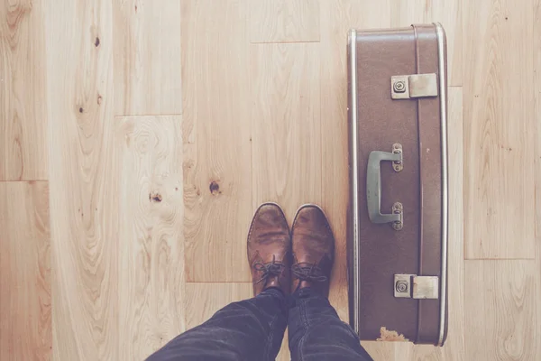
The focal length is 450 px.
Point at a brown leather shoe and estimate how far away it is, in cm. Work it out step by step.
Pixel: (270, 249)
Edges: (268, 203), (270, 286)
Apparent size = √((270 - 268)² + (286 - 203)²) = 83 px
True size ≈ 19.6 cm
Distance from the camera = focal length · true size / apparent size = 450 · 19.6 / 83 = 106.3 cm
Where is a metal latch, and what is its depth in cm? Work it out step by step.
Pixel: (413, 86)
Edges: (390, 87), (436, 84)
Apparent size = √((436 - 390)² + (87 - 84)²) = 46 px
True size ≈ 8.6 cm
Distance from the camera = focal length · true size / apparent size = 450 · 8.6 / 46 = 84.1 cm
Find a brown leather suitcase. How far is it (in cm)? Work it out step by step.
Pixel: (397, 183)
Edges: (397, 29), (399, 337)
Apparent size = √((399 - 397)² + (337 - 29)²) = 308 px
True size ≈ 58.9 cm
Distance from the camera = focal length · true size / apparent size = 450 · 58.9 / 308 = 86.1 cm
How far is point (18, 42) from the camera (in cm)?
108.4
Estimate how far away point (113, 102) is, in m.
1.078
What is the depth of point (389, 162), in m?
0.854
